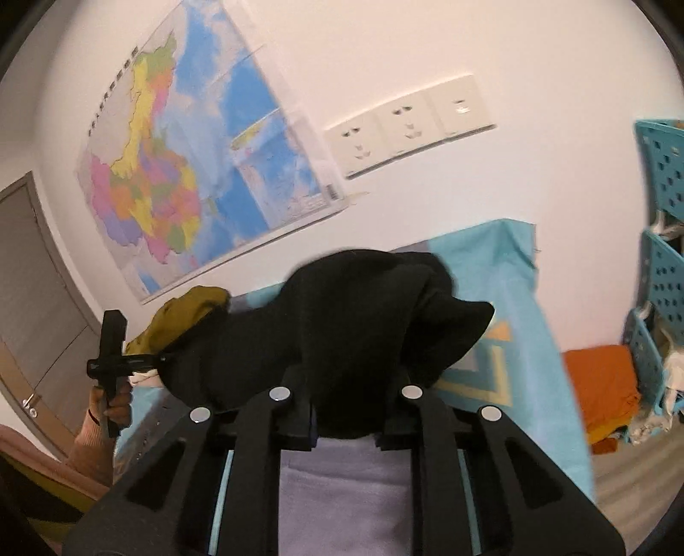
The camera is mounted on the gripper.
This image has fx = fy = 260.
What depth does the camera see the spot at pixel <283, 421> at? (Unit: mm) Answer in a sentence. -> Relative to the camera, the spot at pixel <283, 421> sits at a depth of 67 millimetres.
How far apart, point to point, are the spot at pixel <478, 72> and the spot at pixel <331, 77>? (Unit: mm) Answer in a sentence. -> From the spot at pixel <478, 72> to the spot at pixel <331, 77> it is 198 millimetres.
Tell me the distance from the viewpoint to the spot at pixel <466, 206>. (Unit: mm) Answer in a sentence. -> The distance from the camera to the spot at pixel <466, 206> is 334 millimetres.
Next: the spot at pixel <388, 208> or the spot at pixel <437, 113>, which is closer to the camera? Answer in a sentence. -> In this photo, of the spot at pixel <388, 208> and the spot at pixel <437, 113>, the one closer to the camera is the spot at pixel <437, 113>.
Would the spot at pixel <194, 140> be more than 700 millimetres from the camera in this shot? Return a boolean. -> false
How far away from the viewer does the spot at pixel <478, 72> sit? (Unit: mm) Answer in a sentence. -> The camera sees the spot at pixel <478, 72> at a depth of 228 millimetres.
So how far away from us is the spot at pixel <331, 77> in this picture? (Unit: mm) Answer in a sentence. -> The spot at pixel <331, 77> has a depth from the camera of 284 millimetres.
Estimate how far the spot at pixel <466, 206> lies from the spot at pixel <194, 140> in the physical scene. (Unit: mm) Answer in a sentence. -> The real-world distance between the spot at pixel <194, 140> and the spot at pixel <466, 206> is approximately 470 millimetres.
